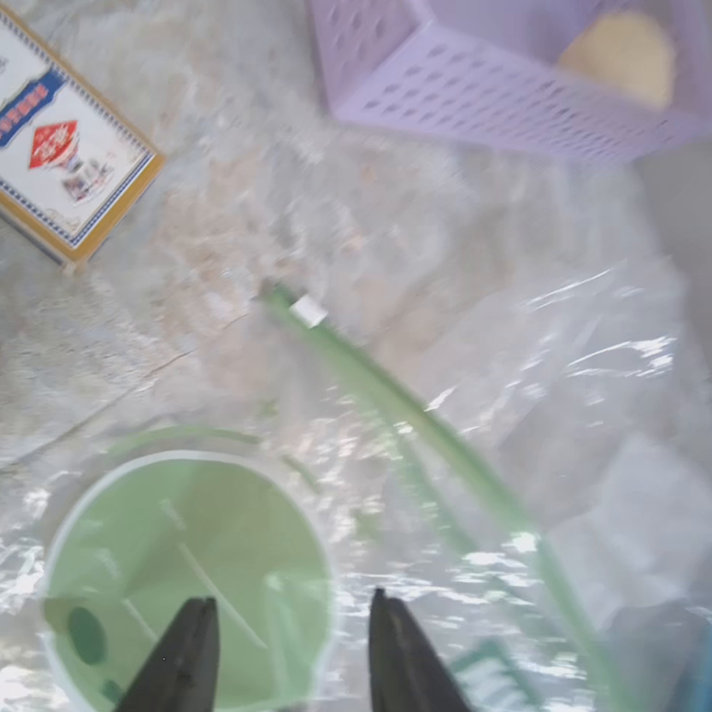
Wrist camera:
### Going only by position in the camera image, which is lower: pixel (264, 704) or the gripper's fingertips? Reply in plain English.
In the camera image, pixel (264, 704) appears lower than the gripper's fingertips.

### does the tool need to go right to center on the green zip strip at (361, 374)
yes

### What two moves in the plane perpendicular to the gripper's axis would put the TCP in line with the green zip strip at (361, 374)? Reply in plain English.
To center the green zip strip at (361, 374) on the tool axis, the gripper moves 3 centimetres right and 5 centimetres down.

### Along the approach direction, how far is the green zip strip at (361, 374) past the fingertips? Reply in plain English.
The approach-axis offset between the TCP and the green zip strip at (361, 374) is 16 centimetres.

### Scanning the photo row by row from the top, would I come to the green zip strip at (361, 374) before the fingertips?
Yes.

